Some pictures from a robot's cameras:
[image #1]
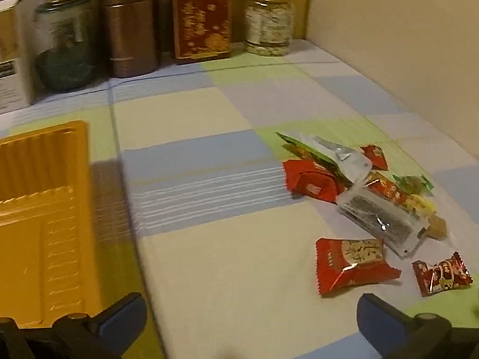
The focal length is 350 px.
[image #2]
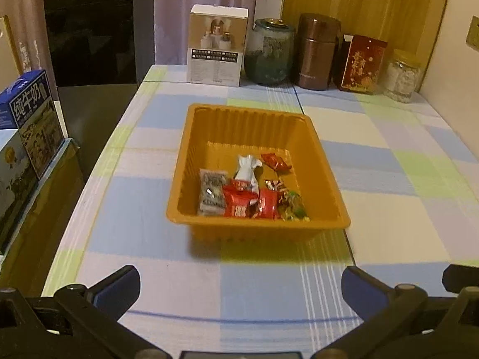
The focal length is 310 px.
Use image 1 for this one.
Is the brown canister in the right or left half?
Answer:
left
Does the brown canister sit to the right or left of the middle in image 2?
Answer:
right
